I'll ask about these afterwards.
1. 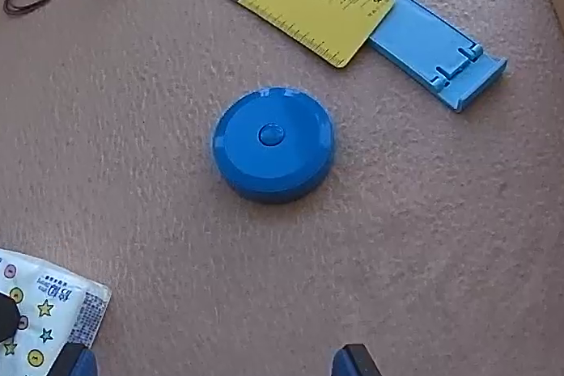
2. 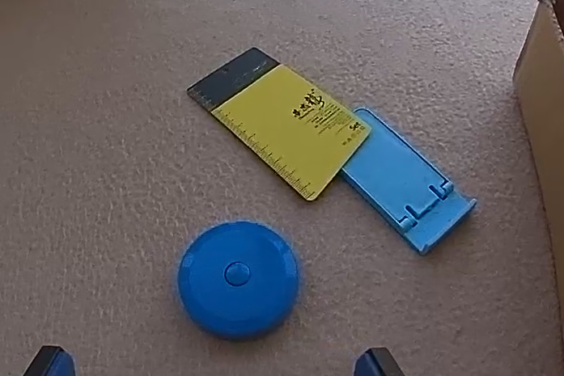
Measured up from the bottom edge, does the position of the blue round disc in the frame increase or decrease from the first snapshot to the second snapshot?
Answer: decrease
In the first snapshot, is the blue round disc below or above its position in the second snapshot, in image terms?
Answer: above
